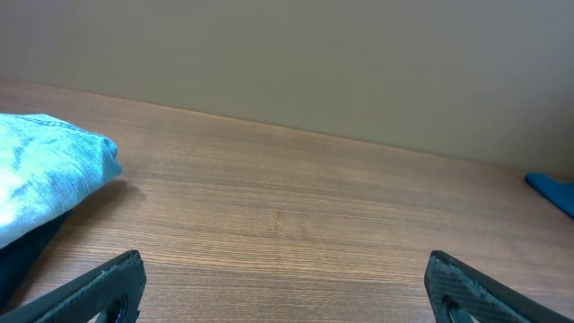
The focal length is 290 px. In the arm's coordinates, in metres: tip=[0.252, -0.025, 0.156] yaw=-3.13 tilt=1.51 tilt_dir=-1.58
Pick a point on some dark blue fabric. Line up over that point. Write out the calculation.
Dark blue fabric: pixel (21, 252)
Where the gripper would land: below the picture
Error right in the picture ≈ -0.185 m
Error up in the picture ≈ 0.100 m
Picture right, in the arm's axes = (cos(yaw), sin(yaw)) = (cos(-3.13), sin(-3.13)) = (-1.000, -0.012)
Picture up, in the arm's axes = (-sin(yaw), cos(yaw)) = (0.012, -1.000)
Move = error right · picture right + error up · picture up = -0.185 · (-1.000, -0.012) + 0.100 · (0.012, -1.000) = (0.186, -0.098) m
Target = tip + move = (0.252, -0.025) + (0.186, -0.098) = (0.438, -0.123) m
Distance to move = √(0.186² + (-0.098)²) = 0.210 m
Lined up already (within 0.02 m)? 0.210 ≥ 0.02, so no
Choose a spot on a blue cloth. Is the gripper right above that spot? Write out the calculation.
Blue cloth: pixel (58, 162)
Where the gripper would land: below the picture
Error right in the picture ≈ -0.194 m
Error up in the picture ≈ 0.168 m
Picture right, in the arm's axes = (cos(yaw), sin(yaw)) = (cos(-3.13), sin(-3.13)) = (-1.000, -0.012)
Picture up, in the arm's axes = (-sin(yaw), cos(yaw)) = (0.012, -1.000)
Move = error right · picture right + error up · picture up = -0.194 · (-1.000, -0.012) + 0.168 · (0.012, -1.000) = (0.196, -0.166) m
Target = tip + move = (0.252, -0.025) + (0.196, -0.166) = (0.448, -0.191) m
Distance to move = √(0.196² + (-0.166)²) = 0.257 m
Lined up (within 0.02 m)? 0.257 ≥ 0.02, so no
